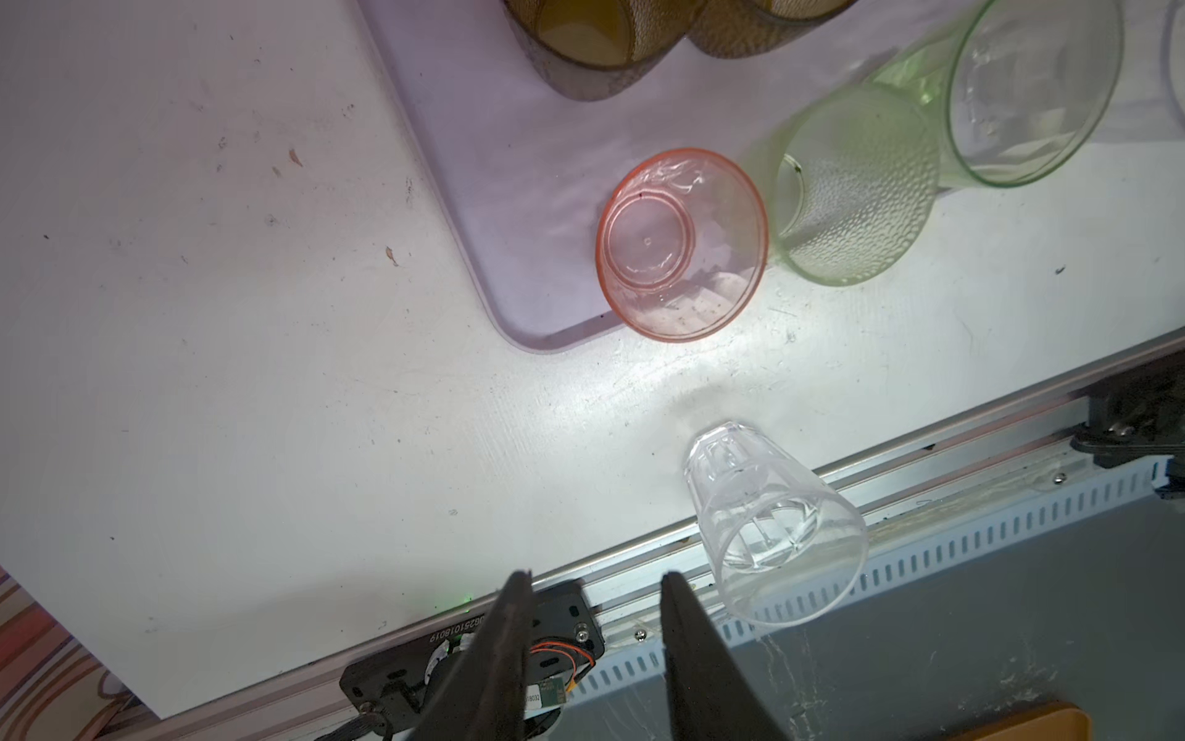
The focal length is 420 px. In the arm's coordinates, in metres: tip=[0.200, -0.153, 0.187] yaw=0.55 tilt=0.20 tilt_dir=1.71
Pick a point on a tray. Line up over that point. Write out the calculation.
Tray: pixel (528, 155)
Going straight down, the gripper lands at: (566, 366)
Error right in the image ≈ -0.019 m
Error up in the image ≈ 0.114 m
Image right, in the arm's axes = (cos(yaw), sin(yaw)) = (cos(0.55), sin(0.55)) = (0.853, 0.523)
Image up, in the arm's axes = (-sin(yaw), cos(yaw)) = (-0.523, 0.853)
Move = error right * image right + error up * image up = -0.019 * (0.853, 0.523) + 0.114 * (-0.523, 0.853) = (-0.076, 0.087) m
Target = tip + move = (0.200, -0.153) + (-0.076, 0.087) = (0.124, -0.066) m
Length of the move = sqrt((-0.076)^2 + 0.087^2) = 0.116 m
Already lined up (within 0.02 m)? 0.116 >= 0.02, so no
